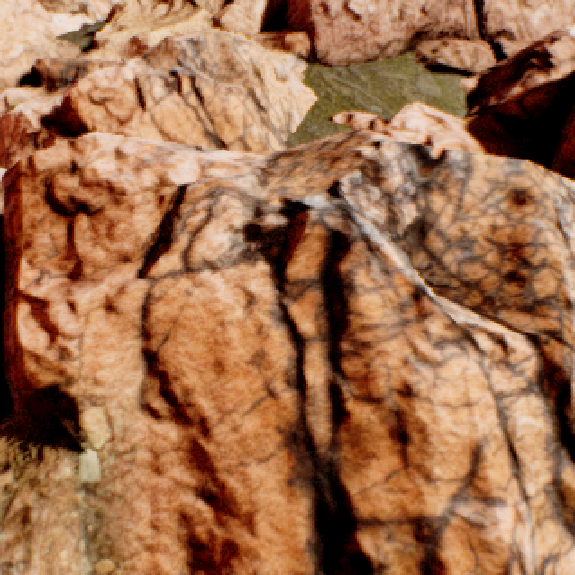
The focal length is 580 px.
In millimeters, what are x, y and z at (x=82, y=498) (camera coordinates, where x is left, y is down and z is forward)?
(2858, 2915, 7613)

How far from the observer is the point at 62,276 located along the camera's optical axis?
29.3 feet

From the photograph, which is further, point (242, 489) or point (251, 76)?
point (251, 76)

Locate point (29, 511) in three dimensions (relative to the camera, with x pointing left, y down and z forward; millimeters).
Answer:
(3389, 2930, 7119)

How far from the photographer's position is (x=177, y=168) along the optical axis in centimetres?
978

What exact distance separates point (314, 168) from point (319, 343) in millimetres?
3192

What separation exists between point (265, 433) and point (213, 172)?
180 inches

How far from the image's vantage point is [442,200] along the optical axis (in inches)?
379

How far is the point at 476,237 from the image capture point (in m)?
9.32

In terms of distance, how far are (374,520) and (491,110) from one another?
1427 centimetres

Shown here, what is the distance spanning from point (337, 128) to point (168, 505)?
12.8 metres

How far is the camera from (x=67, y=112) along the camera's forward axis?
14242 millimetres

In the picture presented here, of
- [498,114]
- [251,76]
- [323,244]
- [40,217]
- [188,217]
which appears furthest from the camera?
[498,114]

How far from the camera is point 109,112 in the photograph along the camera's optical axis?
46.8ft

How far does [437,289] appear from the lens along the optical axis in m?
9.18

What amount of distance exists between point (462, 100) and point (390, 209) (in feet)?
39.1

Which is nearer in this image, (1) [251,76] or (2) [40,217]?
(2) [40,217]

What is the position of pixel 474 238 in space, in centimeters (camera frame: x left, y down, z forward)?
(-277, -74, 930)

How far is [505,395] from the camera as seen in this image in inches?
325

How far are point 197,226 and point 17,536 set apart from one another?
499 cm

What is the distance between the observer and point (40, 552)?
7.04 m

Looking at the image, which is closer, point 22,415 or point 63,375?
point 63,375

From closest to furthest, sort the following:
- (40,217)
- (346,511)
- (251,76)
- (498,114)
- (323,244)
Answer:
(346,511)
(323,244)
(40,217)
(251,76)
(498,114)
